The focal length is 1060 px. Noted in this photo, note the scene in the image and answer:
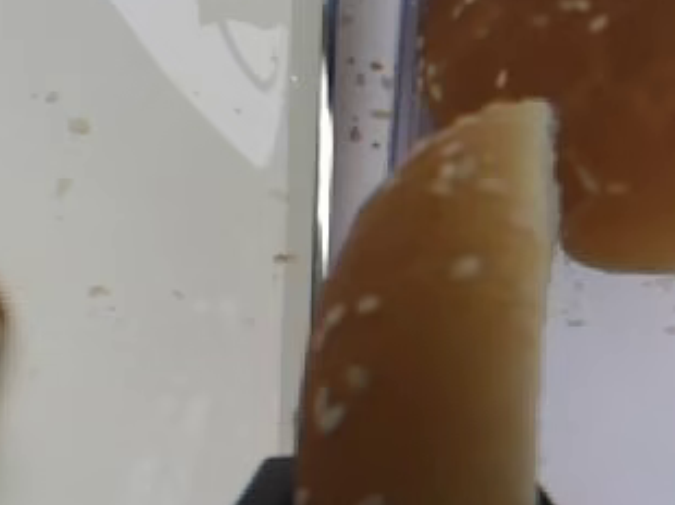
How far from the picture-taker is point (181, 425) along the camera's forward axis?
0.834 ft

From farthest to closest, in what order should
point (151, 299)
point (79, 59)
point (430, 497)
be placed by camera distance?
point (151, 299) → point (79, 59) → point (430, 497)

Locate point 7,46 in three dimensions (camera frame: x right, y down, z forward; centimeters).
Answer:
(-6.6, -4.1, 21.9)

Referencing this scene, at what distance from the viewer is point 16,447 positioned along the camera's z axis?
259 mm

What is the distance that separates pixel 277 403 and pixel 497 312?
17.1cm

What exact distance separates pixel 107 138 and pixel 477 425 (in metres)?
0.160

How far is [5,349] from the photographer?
0.815 feet

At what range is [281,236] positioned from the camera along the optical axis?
23.2cm

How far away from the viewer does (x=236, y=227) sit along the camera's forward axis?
0.761 ft

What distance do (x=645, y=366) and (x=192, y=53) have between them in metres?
0.122

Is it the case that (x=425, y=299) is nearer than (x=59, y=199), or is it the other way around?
(x=425, y=299)

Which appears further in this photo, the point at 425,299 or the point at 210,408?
the point at 210,408

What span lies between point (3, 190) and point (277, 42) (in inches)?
2.68

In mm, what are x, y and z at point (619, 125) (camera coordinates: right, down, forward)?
(40, -18, 149)

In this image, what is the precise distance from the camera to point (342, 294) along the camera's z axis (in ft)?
0.290

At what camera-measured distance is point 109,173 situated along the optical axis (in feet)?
0.750

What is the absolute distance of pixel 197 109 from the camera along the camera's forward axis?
22.2cm

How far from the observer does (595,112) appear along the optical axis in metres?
0.151

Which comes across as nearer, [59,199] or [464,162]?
[464,162]

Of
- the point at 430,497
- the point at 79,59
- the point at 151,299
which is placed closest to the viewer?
the point at 430,497

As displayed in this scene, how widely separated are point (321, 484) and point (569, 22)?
9.4cm

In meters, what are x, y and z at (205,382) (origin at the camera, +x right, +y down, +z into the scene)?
(-0.030, 0.030, 0.249)
